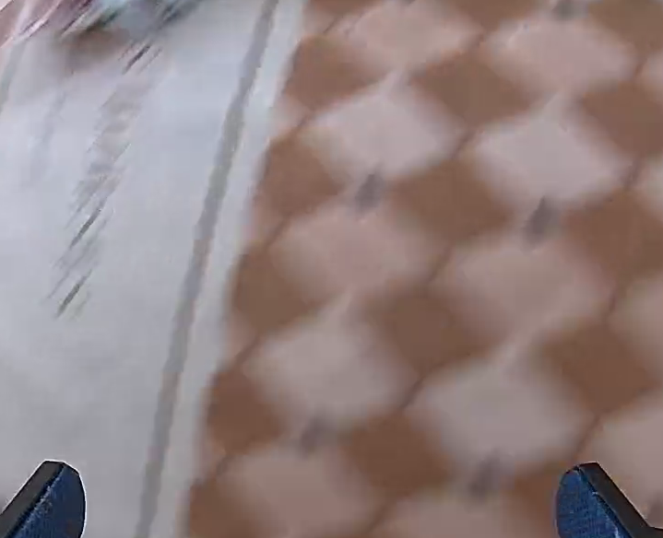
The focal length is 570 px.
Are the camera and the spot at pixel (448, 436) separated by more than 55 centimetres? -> no
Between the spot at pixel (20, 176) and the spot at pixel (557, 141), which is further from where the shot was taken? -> the spot at pixel (20, 176)
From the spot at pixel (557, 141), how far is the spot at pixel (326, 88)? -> 10.9 centimetres
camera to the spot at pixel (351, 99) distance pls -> 25.7 centimetres
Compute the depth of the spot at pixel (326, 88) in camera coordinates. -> 26.2 centimetres
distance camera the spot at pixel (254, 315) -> 25.7 centimetres
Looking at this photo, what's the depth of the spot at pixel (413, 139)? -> 24.6 centimetres
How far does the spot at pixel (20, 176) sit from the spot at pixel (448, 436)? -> 29.0 centimetres
